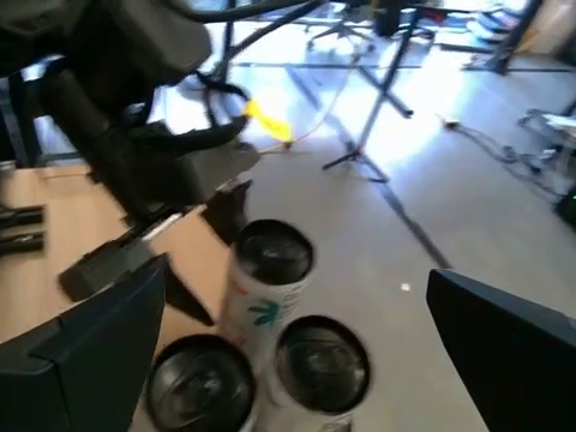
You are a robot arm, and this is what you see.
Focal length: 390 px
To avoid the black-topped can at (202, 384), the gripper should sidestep right.
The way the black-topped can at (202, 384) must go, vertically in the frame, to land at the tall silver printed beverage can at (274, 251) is up.
